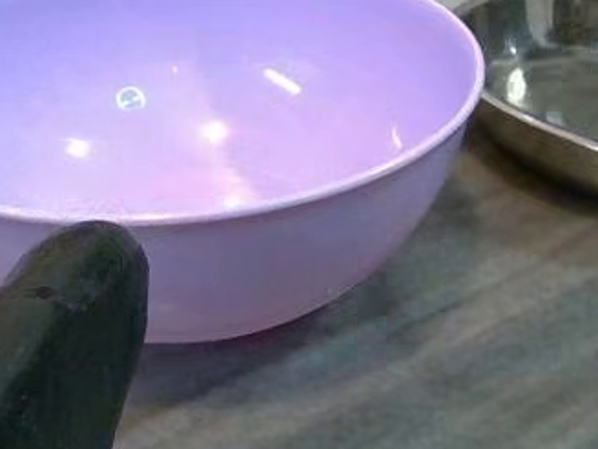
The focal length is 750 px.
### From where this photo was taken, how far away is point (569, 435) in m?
~0.158 m

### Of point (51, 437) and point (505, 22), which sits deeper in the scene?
point (505, 22)

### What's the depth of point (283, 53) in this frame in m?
~0.233 m

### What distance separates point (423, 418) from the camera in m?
~0.162 m

